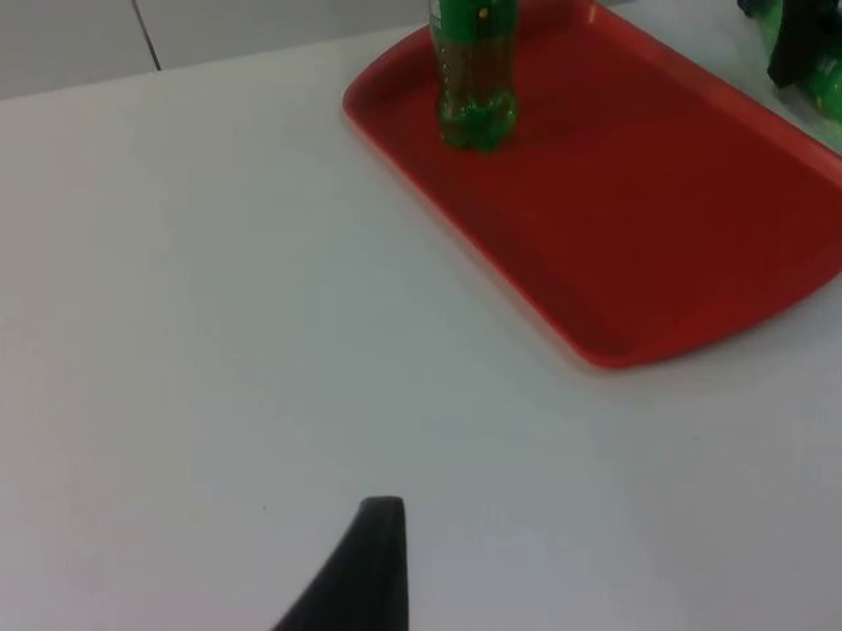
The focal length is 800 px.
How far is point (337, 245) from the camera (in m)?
0.564
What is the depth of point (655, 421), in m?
0.459
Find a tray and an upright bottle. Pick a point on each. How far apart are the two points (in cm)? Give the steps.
Tray: pixel (657, 224), depth ≈ 55.5 cm
Upright bottle: pixel (474, 79), depth ≈ 56.8 cm
Difference in the image plane ≈ 16.2 cm
Depth difference = 56.8 − 55.5 = 1.3 cm
Total distance = √(difference in the image plane² + depth difference²) = √(16.2² + 1.3²) = 16.3 cm
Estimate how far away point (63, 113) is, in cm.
68.1
